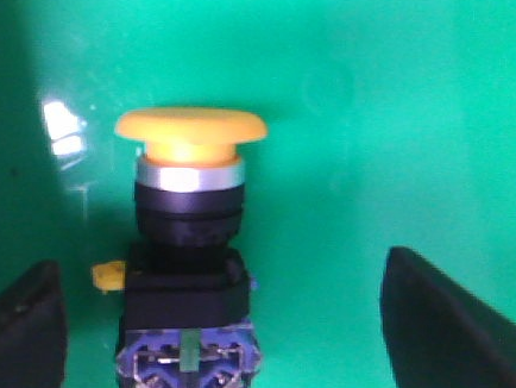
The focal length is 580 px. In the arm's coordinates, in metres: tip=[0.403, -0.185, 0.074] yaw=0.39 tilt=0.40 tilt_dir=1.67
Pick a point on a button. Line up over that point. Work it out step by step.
Button: pixel (189, 273)
Spot straight below the gripper: (222, 285)
Error right in the image ≈ -0.007 m
Error up in the image ≈ 0.003 m
Image right, in the arm's axes = (cos(yaw), sin(yaw)) = (cos(0.39), sin(0.39)) = (0.925, 0.380)
Image up, in the arm's axes = (-sin(yaw), cos(yaw)) = (-0.380, 0.925)
Move = error right · image right + error up · image up = -0.007 · (0.925, 0.380) + 0.003 · (-0.380, 0.925) = (-0.008, 0.000) m
Target = tip + move = (0.403, -0.185) + (-0.008, 0.000) = (0.395, -0.185) m
Distance to move = √((-0.008)² + 0.000²) = 0.008 m
Lined up already (within 0.02 m)? 0.008 < 0.02, so yes
